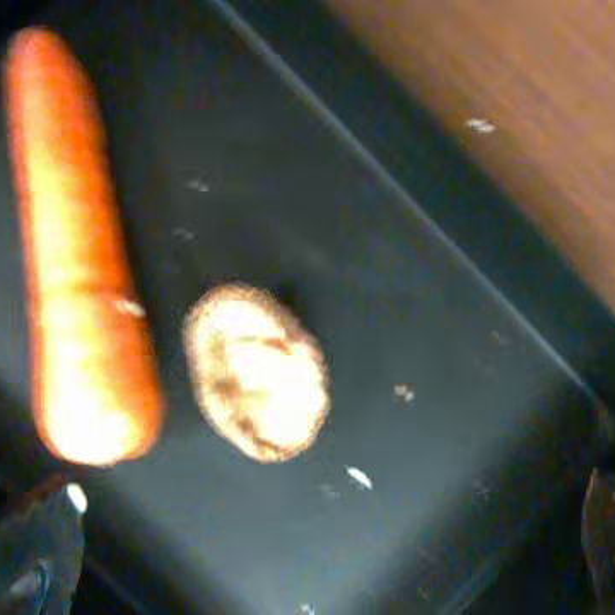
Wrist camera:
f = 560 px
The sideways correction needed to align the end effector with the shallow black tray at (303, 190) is 1.1 centimeters left.
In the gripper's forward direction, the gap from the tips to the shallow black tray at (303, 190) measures 12.3 centimeters.
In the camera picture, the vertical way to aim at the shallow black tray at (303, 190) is up.
